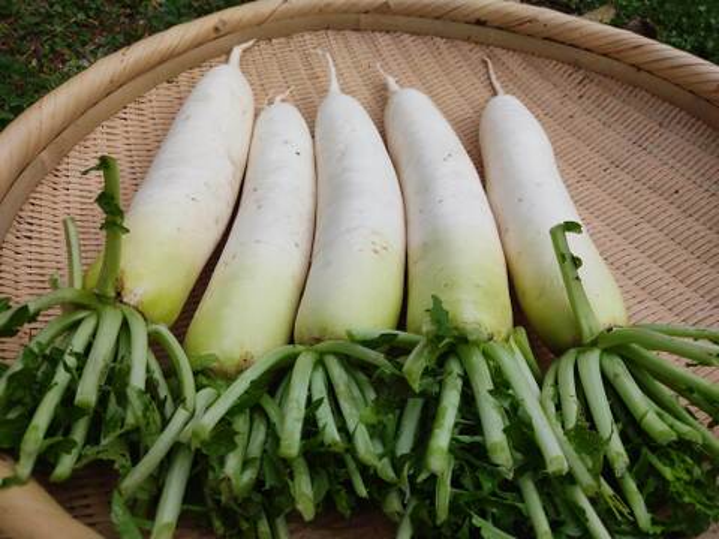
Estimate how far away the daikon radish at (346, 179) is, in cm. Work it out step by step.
Opposite edges: (328, 52), (299, 342)
Physical size ≈ 26.0 cm
Size in pixels = √((328 − 299)² + (342 − 52)²) = 291 px
Focal length ≈ 540 px
Distance from the camera = focal length × physical size ÷ size in pixels = 540 × 26.0 ÷ 291 = 48.2 cm
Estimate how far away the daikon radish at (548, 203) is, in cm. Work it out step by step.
Opposite edges: (484, 57), (611, 326)
Physical size ≈ 26.1 cm
Size in pixels = √((611 − 484)² + (326 − 57)²) = 297 px
Distance from the camera = focal length × physical size ÷ size in pixels = 540 × 26.1 ÷ 297 = 47.5 cm
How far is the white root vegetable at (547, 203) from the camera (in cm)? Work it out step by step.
Opposite edges: (484, 57), (612, 326)
Physical size ≈ 26.2 cm
Size in pixels = √((612 − 484)² + (326 − 57)²) = 298 px
Distance from the camera = focal length × physical size ÷ size in pixels = 540 × 26.2 ÷ 298 = 47.5 cm
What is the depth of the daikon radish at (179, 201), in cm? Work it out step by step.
Opposite edges: (254, 41), (124, 301)
Physical size ≈ 27.8 cm
Size in pixels = √((254 − 124)² + (301 − 41)²) = 291 px
Distance from the camera = focal length × physical size ÷ size in pixels = 540 × 27.8 ÷ 291 = 51.6 cm
